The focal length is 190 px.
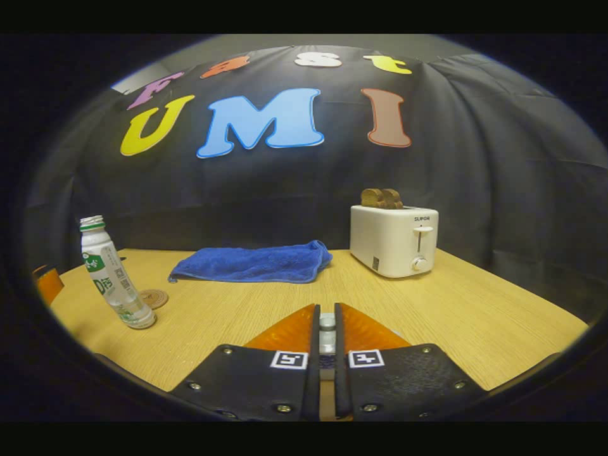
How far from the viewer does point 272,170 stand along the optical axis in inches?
18.97

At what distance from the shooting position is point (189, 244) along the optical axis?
0.541 metres

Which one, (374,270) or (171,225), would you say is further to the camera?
(171,225)

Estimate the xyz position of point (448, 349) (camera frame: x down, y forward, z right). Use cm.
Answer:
(15.8, 12.1, 17.1)

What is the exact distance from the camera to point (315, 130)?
1.491 feet

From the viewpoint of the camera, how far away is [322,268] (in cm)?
38.9

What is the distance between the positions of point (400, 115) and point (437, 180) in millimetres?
269

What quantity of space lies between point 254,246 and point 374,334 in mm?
491

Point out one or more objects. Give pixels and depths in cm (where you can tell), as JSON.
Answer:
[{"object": "blue towel", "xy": [253, 262], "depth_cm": 39.1}, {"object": "water bottle", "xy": [108, 273]}, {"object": "wooden table", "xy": [478, 316]}, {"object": "teapot lid", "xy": [326, 322], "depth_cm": 11.1}, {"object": "round coaster", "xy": [154, 297]}]

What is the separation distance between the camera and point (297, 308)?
259 mm

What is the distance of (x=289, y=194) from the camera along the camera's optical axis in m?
0.500

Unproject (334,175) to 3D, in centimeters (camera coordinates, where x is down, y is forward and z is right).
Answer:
(-16.1, 48.8, 7.9)

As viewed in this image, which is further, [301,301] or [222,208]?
[222,208]

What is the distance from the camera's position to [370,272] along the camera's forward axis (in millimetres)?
374

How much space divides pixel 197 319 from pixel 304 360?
23.5cm

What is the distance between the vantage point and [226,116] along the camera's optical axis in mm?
430

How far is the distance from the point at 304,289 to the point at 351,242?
8.92 inches
